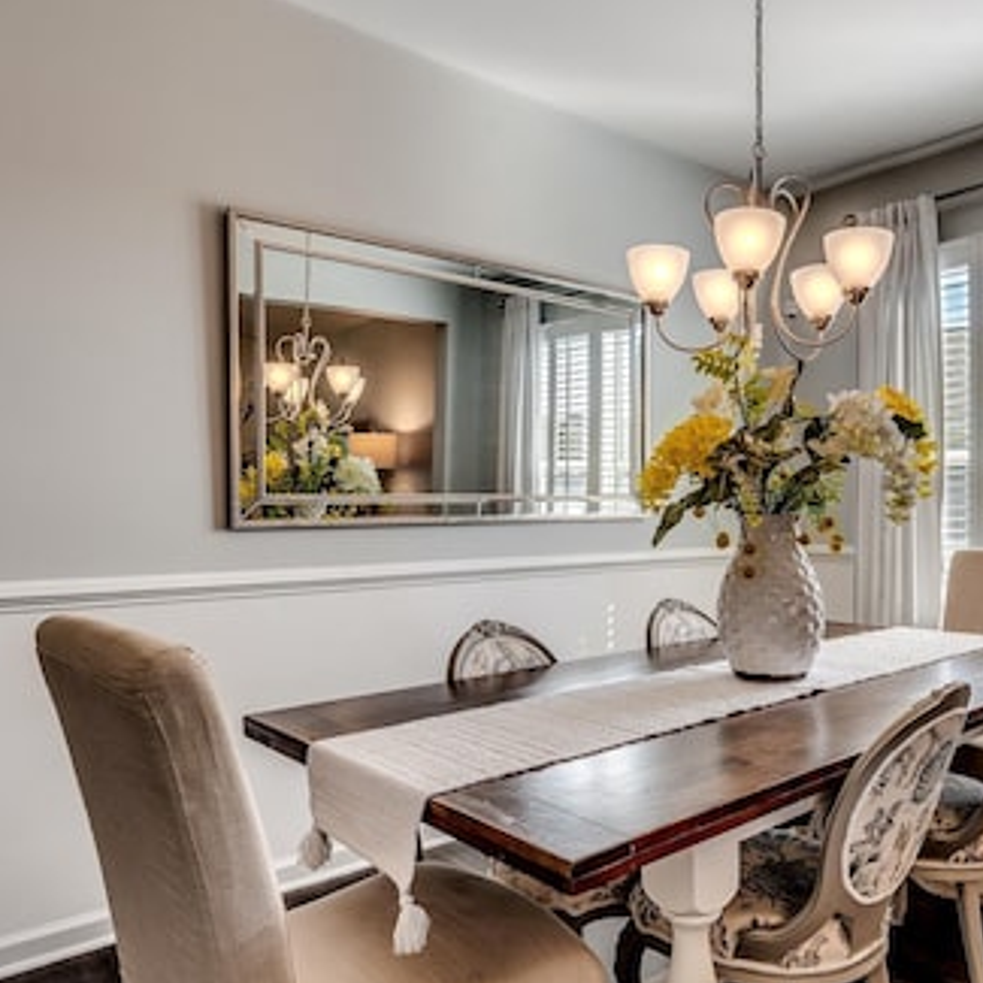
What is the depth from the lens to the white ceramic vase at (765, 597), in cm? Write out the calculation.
Edge pixels: (772, 515), (772, 681)
Actual size parallel to the image plane ≈ 37.8 cm
Apparent size = 681 − 515 = 166 px
Focal length ≈ 910 px
Distance = focal length × actual size ÷ apparent size = 910 × 37.8 ÷ 166 = 207.2 cm
